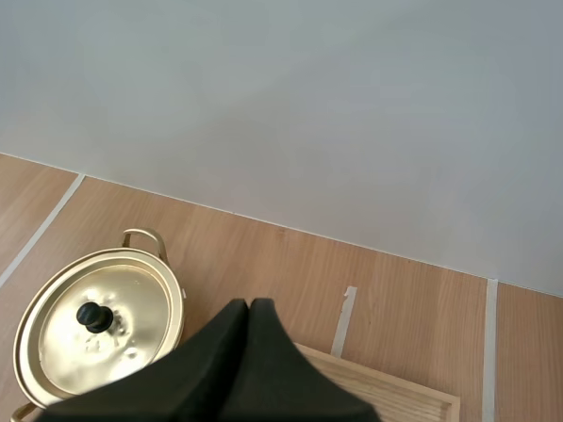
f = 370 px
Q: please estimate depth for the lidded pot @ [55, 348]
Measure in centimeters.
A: 36.9 centimeters
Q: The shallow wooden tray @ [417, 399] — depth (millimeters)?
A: 369 millimeters
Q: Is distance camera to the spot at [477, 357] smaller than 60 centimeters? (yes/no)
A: Yes
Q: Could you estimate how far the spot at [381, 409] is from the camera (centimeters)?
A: 36.8 centimeters
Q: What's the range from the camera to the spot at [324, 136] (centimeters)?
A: 33.7 centimeters
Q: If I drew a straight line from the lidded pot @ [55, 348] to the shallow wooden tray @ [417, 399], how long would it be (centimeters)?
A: 37.3 centimeters
